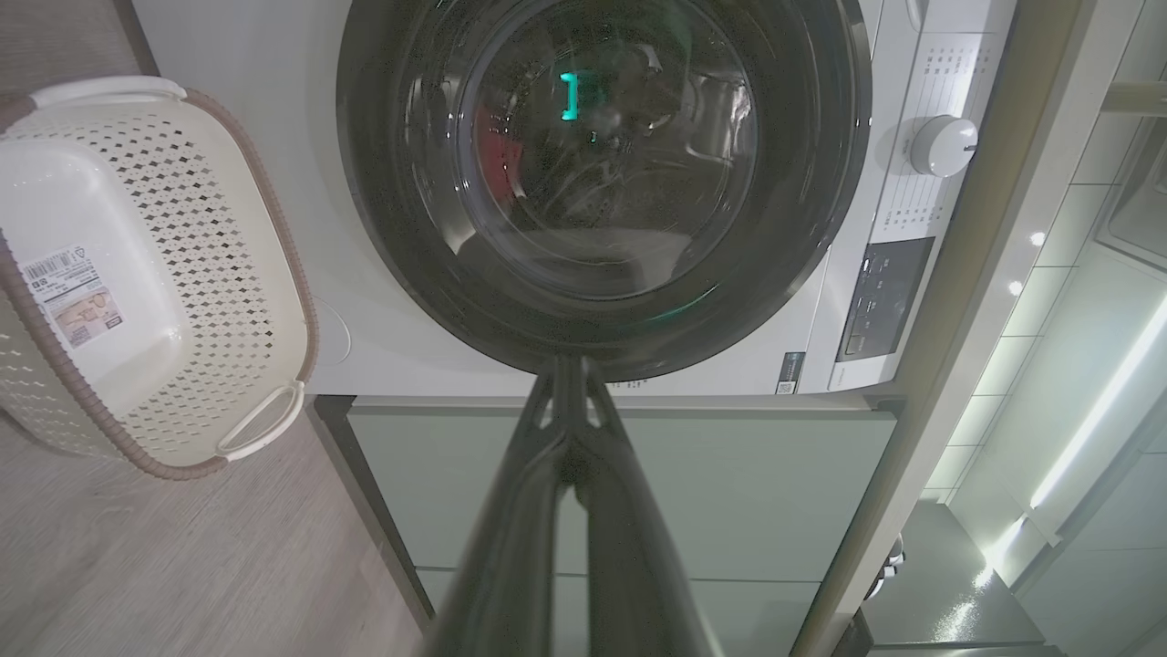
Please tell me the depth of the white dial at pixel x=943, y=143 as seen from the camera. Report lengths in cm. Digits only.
41.5
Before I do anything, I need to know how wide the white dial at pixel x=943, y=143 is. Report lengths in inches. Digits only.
2.3
